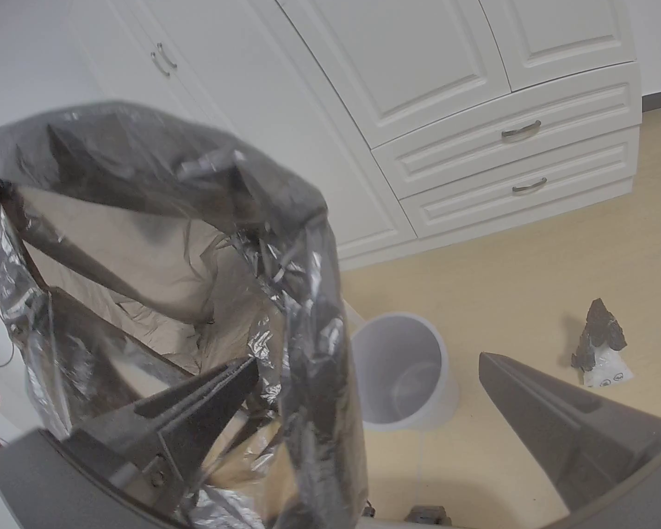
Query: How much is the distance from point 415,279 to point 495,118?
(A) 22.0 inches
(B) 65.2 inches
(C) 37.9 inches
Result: (A) 22.0 inches
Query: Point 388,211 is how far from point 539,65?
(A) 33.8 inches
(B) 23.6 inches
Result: (B) 23.6 inches
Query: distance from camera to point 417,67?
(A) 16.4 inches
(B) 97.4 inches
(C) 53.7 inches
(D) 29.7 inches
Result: (A) 16.4 inches
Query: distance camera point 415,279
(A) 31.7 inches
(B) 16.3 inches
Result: (A) 31.7 inches
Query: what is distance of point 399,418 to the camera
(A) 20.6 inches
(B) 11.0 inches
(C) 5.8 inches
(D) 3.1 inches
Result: (A) 20.6 inches
